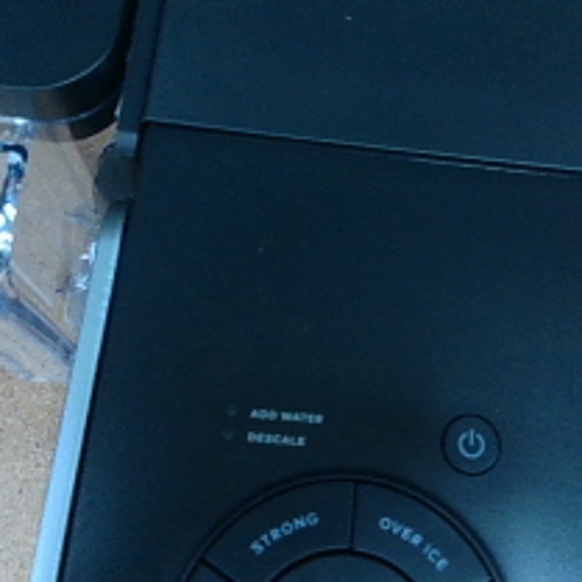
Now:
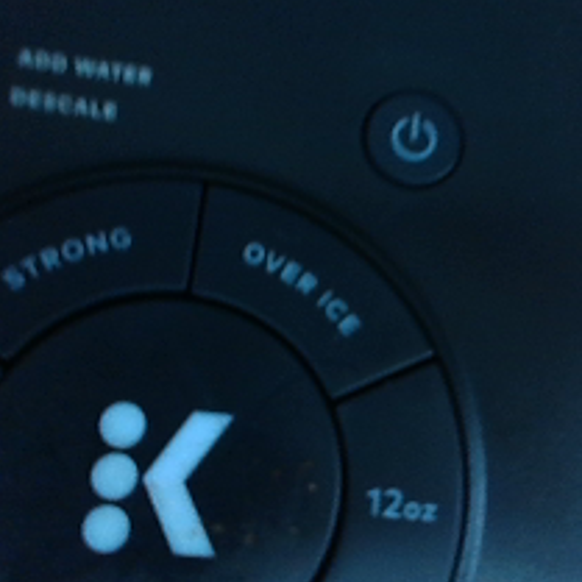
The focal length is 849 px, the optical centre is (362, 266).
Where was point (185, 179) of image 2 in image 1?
[344, 480]
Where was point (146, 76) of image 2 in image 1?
[319, 419]
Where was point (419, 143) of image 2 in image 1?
[474, 447]
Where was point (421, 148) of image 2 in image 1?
[476, 450]
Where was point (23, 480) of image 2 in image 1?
out of view
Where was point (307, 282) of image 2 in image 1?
[416, 539]
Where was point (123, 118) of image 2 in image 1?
[309, 445]
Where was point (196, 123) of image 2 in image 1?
[348, 445]
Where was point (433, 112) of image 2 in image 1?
[481, 428]
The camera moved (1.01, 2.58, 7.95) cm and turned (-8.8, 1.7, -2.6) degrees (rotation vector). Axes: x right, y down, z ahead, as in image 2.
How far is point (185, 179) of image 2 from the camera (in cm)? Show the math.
Same point in image 1: (344, 480)
Lens distortion: small
Corrected for the turn = (344, 480) rotated by (8.8, -1.7, 2.6) degrees = (313, 344)
Parallax in y = 344 - 179 = 165 px
Pixels from centre = 344 - 266 = 78 px
Depth = (focal length * move down - pixels from centre * move ahead) / parallax = (849 * 2.58 - 78 * 7.95) / 165 = (2190.42 - 620.1) / 165 = 1570.32 / 165 = 9.5 cm
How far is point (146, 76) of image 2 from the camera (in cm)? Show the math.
Same point in image 1: (319, 419)
Lens distortion: small
Corrected for the turn = (319, 419) rotated by (8.8, -1.7, 2.6) degrees = (291, 285)
Parallax in y = 285 - 76 = 209 px
Pixels from centre = 285 - 266 = 19 px
Depth = (focal length * move down - pixels from centre * move ahead) / parallax = (849 * 2.58 - 19 * 7.95) / 209 = (2190.42 - 151.05) / 209 = 2039.37 / 209 = 9.8 cm
